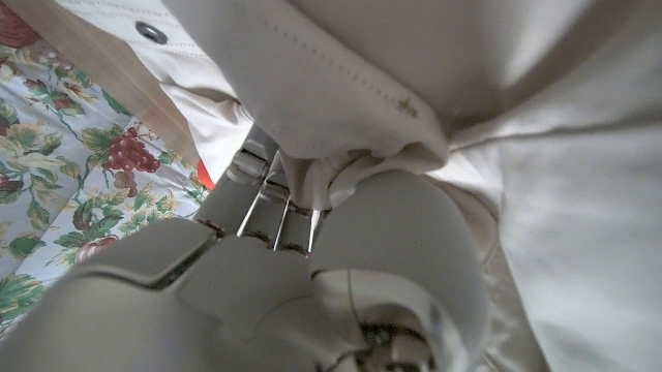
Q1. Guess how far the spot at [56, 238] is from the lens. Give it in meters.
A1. The spot at [56, 238] sits about 0.386 meters away.

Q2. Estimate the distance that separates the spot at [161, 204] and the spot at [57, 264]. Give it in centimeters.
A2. 17.4 centimeters or so.

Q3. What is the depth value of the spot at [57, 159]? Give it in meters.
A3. 0.386 meters.

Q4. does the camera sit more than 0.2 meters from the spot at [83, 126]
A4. yes

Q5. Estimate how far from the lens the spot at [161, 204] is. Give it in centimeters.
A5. The spot at [161, 204] sits about 50.6 centimeters away.

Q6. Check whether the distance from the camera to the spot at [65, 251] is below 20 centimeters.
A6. no

